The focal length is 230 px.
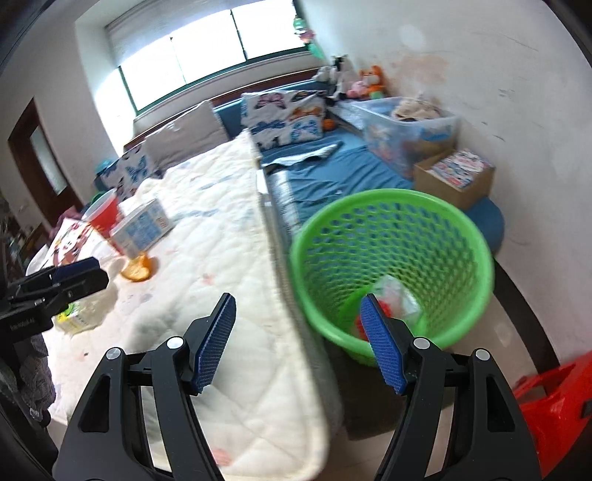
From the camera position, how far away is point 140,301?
10.08 inches

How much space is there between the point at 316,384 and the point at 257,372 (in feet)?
0.168

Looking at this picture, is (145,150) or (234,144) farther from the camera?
(145,150)

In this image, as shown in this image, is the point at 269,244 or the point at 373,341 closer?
the point at 373,341

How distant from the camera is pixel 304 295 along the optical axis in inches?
9.83

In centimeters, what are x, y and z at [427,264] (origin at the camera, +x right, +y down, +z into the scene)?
(23.9, 4.7, 37.2)

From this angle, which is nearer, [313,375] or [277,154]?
[313,375]

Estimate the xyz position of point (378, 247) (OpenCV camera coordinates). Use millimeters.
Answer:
(153, 16, 418)

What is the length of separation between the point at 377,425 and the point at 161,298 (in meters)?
0.413

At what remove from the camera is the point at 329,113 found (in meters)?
1.442

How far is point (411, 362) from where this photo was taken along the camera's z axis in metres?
0.067

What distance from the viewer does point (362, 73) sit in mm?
1096

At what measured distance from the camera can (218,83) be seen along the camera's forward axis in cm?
179.9

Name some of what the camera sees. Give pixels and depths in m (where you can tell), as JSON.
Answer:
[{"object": "cardboard box", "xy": [455, 178], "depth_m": 0.629}, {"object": "green mesh basket", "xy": [392, 259]}, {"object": "clear wrapper", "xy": [396, 296]}, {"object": "clear storage bin", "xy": [407, 129]}]

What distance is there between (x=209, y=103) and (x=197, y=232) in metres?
1.459

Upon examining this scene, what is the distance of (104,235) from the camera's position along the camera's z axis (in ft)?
1.004

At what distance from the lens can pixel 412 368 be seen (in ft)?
0.209

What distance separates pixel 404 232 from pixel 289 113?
1326mm
